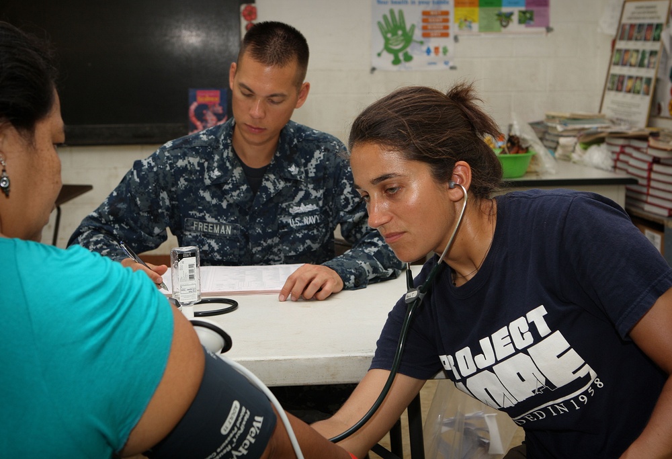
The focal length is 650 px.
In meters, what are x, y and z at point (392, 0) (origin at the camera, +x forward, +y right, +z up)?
(3.57, 0.31, 1.25)

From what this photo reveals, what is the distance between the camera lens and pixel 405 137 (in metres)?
1.19

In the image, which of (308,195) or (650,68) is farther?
(650,68)

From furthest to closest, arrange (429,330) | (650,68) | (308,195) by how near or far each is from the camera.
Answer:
1. (650,68)
2. (308,195)
3. (429,330)

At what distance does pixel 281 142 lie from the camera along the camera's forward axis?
2.16 m

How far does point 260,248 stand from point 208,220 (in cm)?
19

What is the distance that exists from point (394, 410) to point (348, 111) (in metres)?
2.61

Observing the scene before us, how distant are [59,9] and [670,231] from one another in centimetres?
317

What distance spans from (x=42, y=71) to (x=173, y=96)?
288cm

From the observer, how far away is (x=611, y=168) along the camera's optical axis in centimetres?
329

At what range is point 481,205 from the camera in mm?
1238

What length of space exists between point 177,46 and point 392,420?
2744 millimetres

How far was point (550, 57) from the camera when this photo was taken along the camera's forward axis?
376 cm

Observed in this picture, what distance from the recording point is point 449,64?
3.66m

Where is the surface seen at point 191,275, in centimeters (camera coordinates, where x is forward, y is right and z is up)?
(157, -35, -11)

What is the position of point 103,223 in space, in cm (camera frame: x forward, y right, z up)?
(195, -69, 2)

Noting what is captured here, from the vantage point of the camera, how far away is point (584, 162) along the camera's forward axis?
135 inches

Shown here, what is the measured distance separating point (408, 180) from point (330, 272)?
540 millimetres

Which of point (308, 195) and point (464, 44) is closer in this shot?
point (308, 195)

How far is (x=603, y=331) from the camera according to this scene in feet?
3.66

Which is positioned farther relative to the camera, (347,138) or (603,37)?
(603,37)

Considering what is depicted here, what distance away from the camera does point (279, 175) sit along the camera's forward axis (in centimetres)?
212

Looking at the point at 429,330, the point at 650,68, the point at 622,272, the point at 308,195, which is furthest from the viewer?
the point at 650,68
